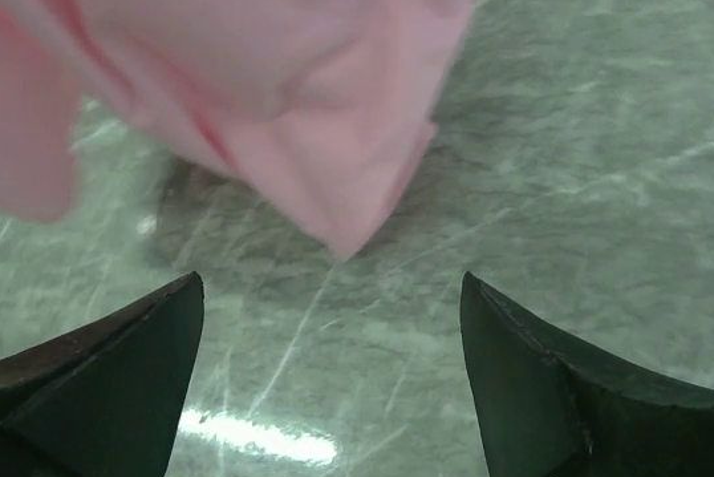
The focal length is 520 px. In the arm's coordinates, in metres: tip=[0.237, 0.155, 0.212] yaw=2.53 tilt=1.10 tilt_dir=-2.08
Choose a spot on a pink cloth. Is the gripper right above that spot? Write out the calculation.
Pink cloth: pixel (279, 43)
Spot straight below the gripper: (408, 320)
Gap right in the picture ≈ -0.034 m
Gap up in the picture ≈ 0.109 m
Picture right, in the arm's axes = (cos(yaw), sin(yaw)) = (cos(2.53), sin(2.53)) = (-0.819, 0.574)
Picture up, in the arm's axes = (-sin(yaw), cos(yaw)) = (-0.574, -0.819)
Move = gap right · picture right + gap up · picture up = -0.034 · (-0.819, 0.574) + 0.109 · (-0.574, -0.819) = (-0.035, -0.109) m
Target = tip + move = (0.237, 0.155) + (-0.035, -0.109) = (0.202, 0.046) m
Length of the move = √((-0.035)² + (-0.109)²) = 0.114 m
Lined up (within 0.02 m)? 0.114 ≥ 0.02, so no
